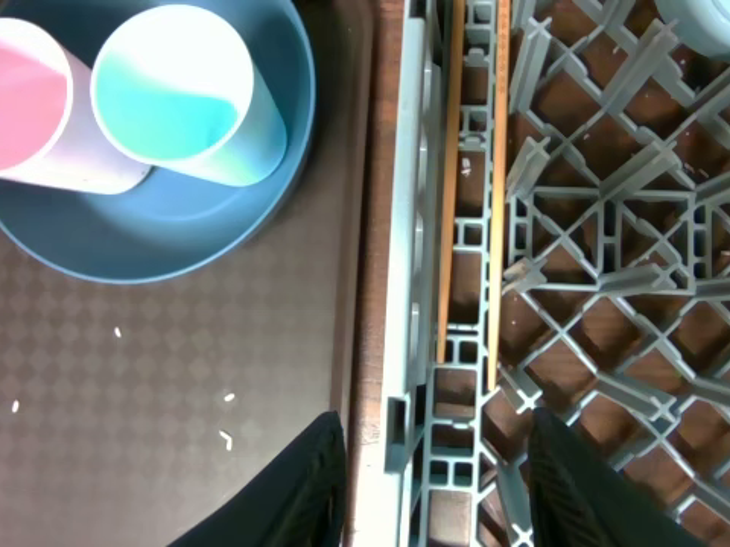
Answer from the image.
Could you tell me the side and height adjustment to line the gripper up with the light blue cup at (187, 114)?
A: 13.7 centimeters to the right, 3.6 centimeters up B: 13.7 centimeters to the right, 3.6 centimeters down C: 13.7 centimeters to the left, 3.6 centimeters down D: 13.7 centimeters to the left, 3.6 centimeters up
D: 13.7 centimeters to the left, 3.6 centimeters up
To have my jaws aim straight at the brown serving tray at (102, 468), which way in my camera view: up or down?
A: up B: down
B: down
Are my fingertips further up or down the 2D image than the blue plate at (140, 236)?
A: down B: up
A: down
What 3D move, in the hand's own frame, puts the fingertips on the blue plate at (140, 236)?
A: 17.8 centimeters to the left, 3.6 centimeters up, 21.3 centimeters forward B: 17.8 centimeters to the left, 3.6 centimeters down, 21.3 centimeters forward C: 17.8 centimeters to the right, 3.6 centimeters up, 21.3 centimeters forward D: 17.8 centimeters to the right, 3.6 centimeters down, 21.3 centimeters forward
B: 17.8 centimeters to the left, 3.6 centimeters down, 21.3 centimeters forward
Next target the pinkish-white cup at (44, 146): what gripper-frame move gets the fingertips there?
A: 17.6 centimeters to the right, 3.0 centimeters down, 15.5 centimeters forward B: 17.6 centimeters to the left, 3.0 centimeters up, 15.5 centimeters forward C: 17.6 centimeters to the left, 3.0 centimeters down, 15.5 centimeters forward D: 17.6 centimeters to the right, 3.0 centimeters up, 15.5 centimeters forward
B: 17.6 centimeters to the left, 3.0 centimeters up, 15.5 centimeters forward
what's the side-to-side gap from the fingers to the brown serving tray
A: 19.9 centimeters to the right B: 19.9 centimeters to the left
B: 19.9 centimeters to the left
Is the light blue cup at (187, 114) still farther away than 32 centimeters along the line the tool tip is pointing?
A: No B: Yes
A: No
